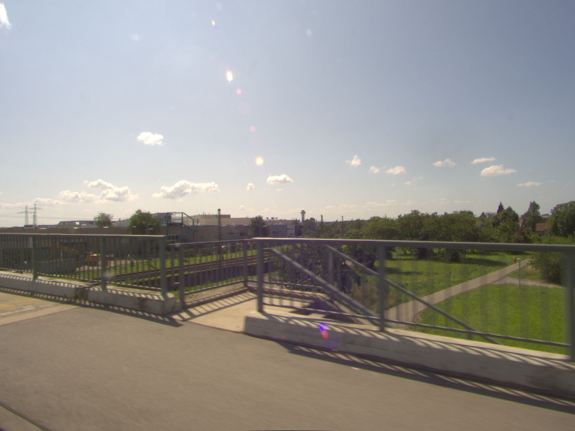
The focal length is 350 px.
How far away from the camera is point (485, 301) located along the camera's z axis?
40312mm

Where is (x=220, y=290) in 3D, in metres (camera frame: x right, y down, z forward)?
(-9.55, 10.16, 49.82)

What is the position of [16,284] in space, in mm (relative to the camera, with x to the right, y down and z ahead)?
(-5817, 1429, 7523)

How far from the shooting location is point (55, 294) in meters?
6.62

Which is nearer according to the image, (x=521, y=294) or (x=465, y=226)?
(x=521, y=294)

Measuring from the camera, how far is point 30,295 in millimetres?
6741

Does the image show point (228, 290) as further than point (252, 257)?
Yes

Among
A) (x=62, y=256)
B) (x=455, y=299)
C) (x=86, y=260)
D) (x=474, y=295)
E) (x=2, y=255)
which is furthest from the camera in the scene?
(x=474, y=295)

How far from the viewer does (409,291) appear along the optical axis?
45523 mm

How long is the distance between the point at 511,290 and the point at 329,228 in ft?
99.6

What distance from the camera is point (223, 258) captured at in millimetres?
6483

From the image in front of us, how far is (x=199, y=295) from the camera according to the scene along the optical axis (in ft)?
152

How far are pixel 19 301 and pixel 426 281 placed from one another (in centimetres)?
5425

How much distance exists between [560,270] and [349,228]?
33.8 m

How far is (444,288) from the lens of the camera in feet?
161

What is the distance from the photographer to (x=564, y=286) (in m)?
53.1

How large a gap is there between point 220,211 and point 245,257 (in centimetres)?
7165

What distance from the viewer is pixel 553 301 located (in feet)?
131

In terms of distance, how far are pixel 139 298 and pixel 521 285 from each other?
1970 inches

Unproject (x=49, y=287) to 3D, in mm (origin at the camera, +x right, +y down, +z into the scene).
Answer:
(-4632, 1348, 6834)

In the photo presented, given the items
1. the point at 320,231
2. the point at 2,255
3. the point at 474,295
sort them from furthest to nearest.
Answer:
1. the point at 474,295
2. the point at 320,231
3. the point at 2,255

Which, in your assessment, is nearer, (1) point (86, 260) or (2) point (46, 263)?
(1) point (86, 260)

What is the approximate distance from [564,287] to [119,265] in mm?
64391
